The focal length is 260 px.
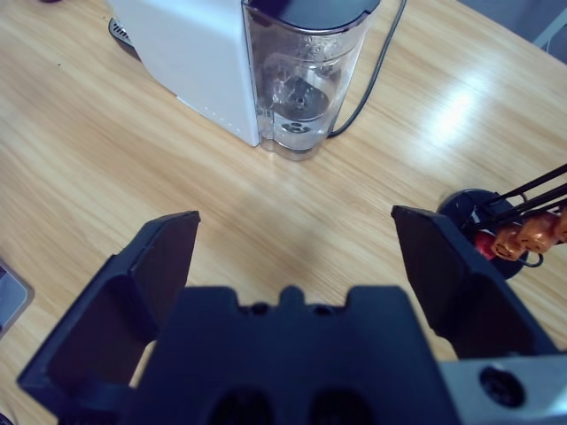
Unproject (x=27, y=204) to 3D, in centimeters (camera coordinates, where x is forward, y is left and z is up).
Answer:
(29.5, 30.4, 2.4)

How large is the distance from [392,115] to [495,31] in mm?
260

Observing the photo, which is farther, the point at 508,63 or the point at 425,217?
the point at 508,63

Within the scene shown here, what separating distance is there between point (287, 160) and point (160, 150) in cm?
15.5

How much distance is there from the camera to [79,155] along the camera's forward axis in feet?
1.032

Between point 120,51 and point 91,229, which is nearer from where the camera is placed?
point 91,229

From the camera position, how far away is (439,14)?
410 mm

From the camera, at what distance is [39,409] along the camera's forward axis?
0.240m

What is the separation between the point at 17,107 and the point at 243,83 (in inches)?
13.08

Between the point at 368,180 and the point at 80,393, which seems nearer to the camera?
the point at 80,393

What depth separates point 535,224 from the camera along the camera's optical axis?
21.2cm

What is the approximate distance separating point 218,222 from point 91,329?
0.794ft

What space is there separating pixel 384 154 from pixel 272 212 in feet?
0.534

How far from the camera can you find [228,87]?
24.8 centimetres

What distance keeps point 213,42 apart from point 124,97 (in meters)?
0.205

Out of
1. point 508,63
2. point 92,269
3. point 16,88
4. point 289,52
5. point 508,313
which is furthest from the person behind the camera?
point 508,63

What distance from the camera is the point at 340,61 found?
0.194m

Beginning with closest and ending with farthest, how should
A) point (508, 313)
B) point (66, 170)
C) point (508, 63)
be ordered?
1. point (508, 313)
2. point (66, 170)
3. point (508, 63)

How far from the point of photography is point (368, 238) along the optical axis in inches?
12.05

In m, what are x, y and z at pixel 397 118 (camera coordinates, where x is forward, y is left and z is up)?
(0.353, -0.142, 0.144)

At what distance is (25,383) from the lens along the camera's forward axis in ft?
0.156

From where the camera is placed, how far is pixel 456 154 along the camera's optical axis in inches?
13.46

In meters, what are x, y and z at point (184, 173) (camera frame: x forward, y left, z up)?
(0.316, 0.128, 0.063)
